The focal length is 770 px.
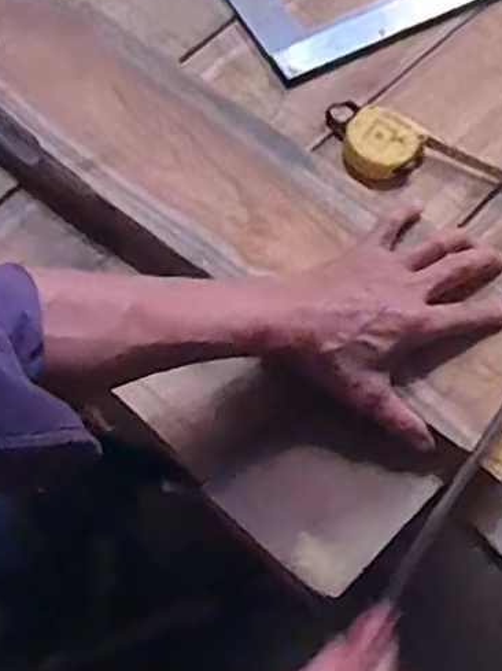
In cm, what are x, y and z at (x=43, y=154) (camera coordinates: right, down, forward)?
(-15.6, -13.3, 60.6)

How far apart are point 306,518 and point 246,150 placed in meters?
0.281

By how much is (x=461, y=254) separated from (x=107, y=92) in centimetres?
29.4

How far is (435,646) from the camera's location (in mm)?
1010

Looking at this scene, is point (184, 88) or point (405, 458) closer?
point (405, 458)

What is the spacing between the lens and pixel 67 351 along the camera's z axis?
1.292 feet

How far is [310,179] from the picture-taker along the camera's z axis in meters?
0.611

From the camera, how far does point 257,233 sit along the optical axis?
58.0 centimetres

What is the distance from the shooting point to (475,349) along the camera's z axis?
551 mm

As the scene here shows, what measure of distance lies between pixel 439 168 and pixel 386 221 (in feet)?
0.395

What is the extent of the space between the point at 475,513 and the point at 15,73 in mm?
485

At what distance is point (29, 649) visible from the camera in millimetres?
913

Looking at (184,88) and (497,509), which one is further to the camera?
(184,88)

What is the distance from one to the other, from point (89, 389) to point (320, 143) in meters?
0.331

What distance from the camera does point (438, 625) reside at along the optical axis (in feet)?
3.342

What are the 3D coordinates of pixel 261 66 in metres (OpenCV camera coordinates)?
(0.009, -0.224, 0.696)

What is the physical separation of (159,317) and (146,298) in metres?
0.013

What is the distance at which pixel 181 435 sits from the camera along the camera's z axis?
0.573 metres

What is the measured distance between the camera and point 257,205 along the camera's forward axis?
1.938 ft

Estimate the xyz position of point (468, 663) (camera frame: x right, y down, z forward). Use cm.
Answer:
(29.2, 43.9, 98.4)
